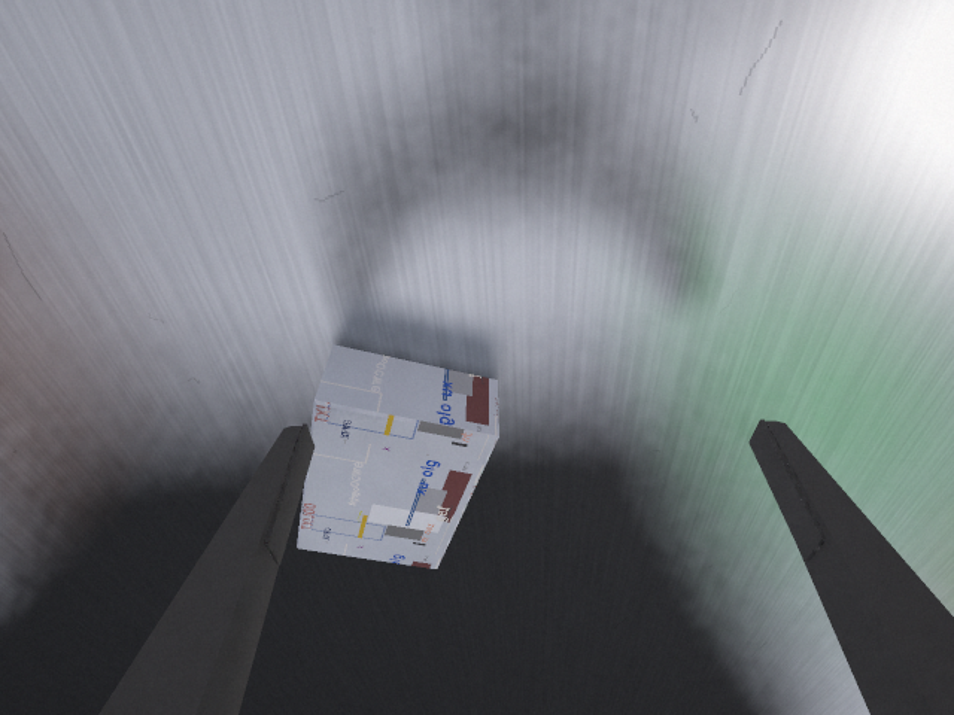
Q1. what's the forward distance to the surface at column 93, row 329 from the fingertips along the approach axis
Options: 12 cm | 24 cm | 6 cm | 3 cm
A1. 3 cm

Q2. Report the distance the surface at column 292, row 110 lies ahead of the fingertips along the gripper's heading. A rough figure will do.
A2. 3 cm

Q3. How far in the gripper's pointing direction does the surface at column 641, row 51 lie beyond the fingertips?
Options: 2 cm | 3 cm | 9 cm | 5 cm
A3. 3 cm

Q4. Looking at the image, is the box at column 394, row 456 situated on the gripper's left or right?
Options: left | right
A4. left

